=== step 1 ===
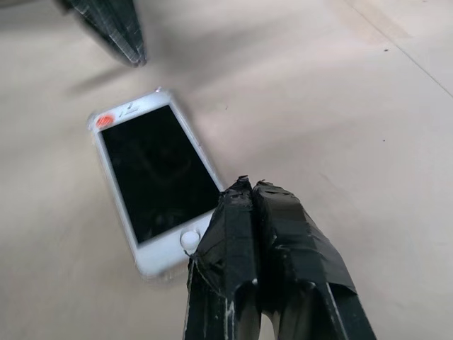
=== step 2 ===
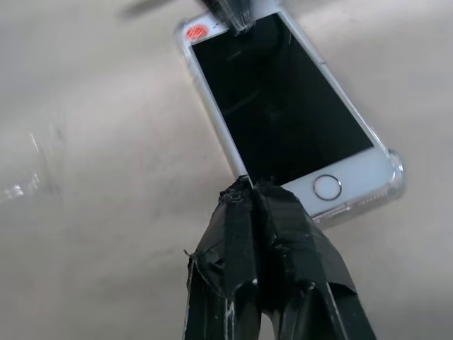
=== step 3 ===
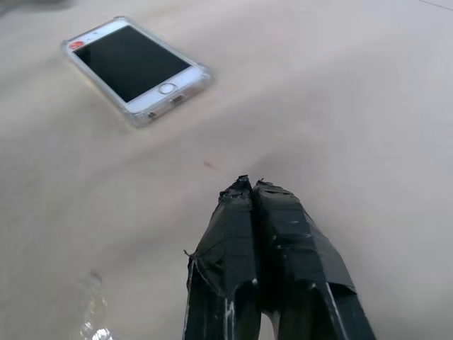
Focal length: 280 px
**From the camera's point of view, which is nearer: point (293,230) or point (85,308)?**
point (293,230)

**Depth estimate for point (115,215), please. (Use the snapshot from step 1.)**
6.1 inches

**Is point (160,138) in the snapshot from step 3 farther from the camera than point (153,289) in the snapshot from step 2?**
yes

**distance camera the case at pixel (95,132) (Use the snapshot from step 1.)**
7.1 inches

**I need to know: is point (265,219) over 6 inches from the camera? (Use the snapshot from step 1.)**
no

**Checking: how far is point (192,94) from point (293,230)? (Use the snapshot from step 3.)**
5.1 inches

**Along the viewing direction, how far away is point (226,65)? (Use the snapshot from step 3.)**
7.3 inches

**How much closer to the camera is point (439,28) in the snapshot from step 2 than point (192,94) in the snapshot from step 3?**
2.0 inches

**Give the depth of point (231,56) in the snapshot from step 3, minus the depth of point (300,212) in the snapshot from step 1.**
4.7 inches

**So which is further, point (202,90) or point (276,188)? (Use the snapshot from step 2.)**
point (202,90)

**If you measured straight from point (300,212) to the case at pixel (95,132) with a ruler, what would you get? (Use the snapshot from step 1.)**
6.1 inches

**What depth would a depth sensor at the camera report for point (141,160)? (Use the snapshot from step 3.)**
5.9 inches

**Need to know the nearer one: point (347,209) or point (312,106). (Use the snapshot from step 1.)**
point (347,209)

